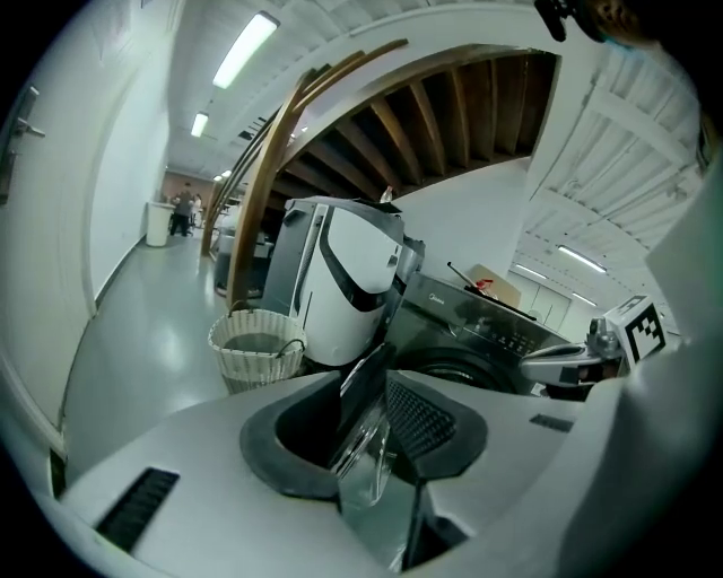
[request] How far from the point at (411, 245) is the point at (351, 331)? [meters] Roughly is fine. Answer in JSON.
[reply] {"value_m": 0.9}
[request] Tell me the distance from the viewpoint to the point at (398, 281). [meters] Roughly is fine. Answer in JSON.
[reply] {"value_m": 1.4}
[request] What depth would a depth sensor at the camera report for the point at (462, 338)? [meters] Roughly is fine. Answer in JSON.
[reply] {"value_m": 0.4}
